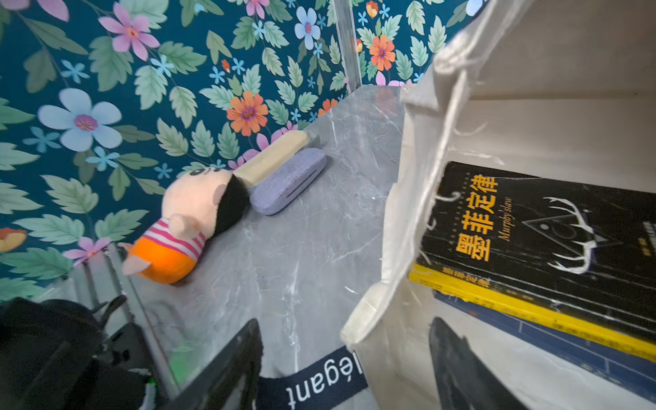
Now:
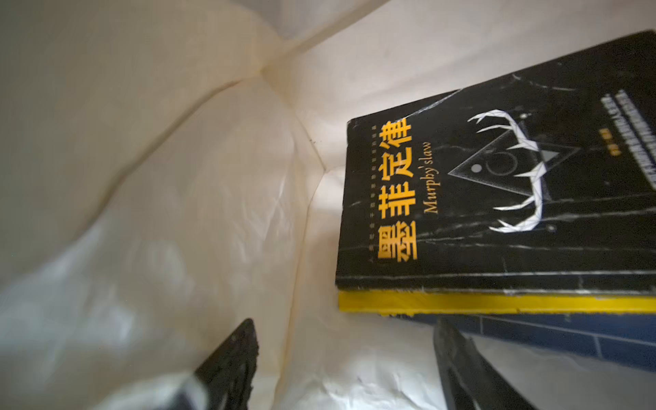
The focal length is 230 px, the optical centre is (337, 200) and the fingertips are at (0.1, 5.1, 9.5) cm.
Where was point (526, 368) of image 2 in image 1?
[544, 371]
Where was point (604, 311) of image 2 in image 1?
[618, 341]
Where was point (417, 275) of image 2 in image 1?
[486, 270]
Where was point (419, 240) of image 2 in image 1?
[491, 251]
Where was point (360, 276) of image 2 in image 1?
[439, 256]
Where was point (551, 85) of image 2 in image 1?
[610, 201]
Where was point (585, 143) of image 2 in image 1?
[627, 241]
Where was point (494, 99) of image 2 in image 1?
[566, 193]
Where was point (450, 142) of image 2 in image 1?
[527, 205]
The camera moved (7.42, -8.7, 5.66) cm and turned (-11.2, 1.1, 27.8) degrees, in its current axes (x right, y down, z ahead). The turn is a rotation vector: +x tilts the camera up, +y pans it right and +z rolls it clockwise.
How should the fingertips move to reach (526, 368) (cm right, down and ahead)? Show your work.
Match in image 1: (544, 371)
Lens distortion: small
With the camera's turn undone = (544, 371) rotated by (11.2, -1.1, -27.8) degrees = (562, 209)
Shift in y = 209 - 368 = -159 px
Pixels from centre = 209 - 200 = 9 px
Depth = (focal length · move down - pixels from centre · move ahead) / shift = (230 · (-8.7) - 9 · 5.66) / (-159) = (-2001 - 50.94) / (-159) = -2051.94 / (-159) = 12.9 cm
Right of the camera ≈ 10.6 cm
Down from the camera ≈ 8.8 cm
From the fingertips = (right, down, depth) - fingertips = (10.6, 8.8, 12.9) - (0.1, 5.1, 9.5) = (10.5, 3.7, 3.4) cm
Between the fingers? no
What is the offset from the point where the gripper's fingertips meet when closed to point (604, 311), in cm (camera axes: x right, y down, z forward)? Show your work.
Match in image 1: (618, 341)
Lens distortion: small
With the camera's turn undone = (618, 341) rotated by (11.2, -1.1, -27.8) degrees = (618, 153)
Shift in y = 153 - 311 = -158 px
Pixels from centre = 153 - 200 = -47 px
Depth = (focal length · move down - pixels from centre · move ahead) / shift = (230 · (-8.7) - (-47) · 5.66) / (-158) = (-2001 - (-266.02)) / (-158) = -1734.98 / (-158) = 11.0 cm
Right of the camera ≈ 12.8 cm
Down from the camera ≈ 4.9 cm
From the fingertips = (right, down, depth) - fingertips = (12.8, 4.9, 11.0) - (0.1, 5.1, 9.5) = (12.7, -0.2, 1.5) cm
Between the fingers? no
